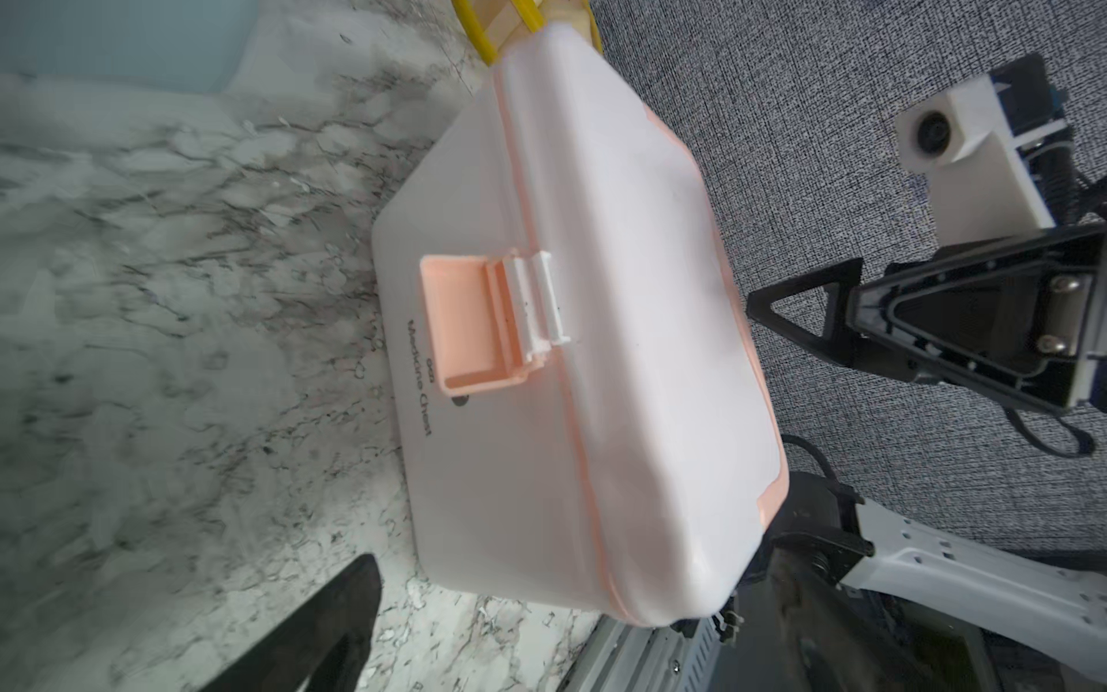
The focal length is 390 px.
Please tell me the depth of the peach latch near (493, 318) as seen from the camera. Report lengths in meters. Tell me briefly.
Relative to the camera, the peach latch near (493, 318) sits at a depth of 0.132 m.

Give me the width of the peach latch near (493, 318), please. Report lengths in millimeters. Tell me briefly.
A grasp on the peach latch near (493, 318) requires a jaw opening of about 41 mm.

